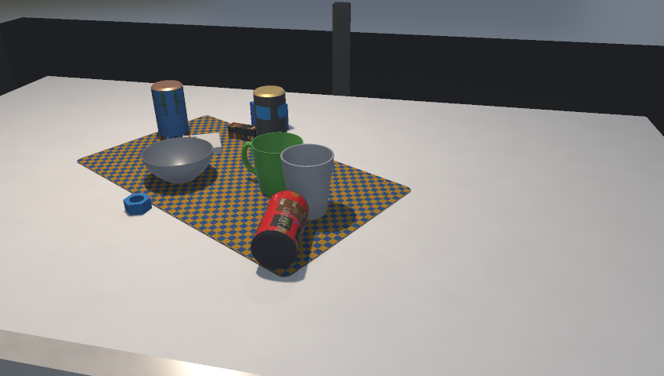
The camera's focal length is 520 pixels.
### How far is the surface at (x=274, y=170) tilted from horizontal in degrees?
roughly 85°

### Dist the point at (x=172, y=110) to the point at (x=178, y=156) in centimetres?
roughly 13 centimetres

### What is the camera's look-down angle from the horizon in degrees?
roughly 29°

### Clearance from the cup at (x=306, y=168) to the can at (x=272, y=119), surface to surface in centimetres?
roughly 21 centimetres

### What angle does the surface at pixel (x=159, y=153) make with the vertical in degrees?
roughly 27°

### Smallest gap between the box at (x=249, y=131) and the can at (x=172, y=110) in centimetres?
roughly 9 centimetres

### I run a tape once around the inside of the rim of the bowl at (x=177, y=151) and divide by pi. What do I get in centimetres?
roughly 13 centimetres

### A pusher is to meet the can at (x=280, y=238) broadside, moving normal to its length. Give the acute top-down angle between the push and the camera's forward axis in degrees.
roughly 84°

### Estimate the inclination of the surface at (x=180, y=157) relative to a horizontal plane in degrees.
roughly 48°

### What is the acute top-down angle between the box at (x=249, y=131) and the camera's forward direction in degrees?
roughly 69°

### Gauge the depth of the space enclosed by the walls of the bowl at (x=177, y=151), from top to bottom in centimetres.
roughly 5 centimetres

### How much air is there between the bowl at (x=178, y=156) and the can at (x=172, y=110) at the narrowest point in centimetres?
roughly 11 centimetres

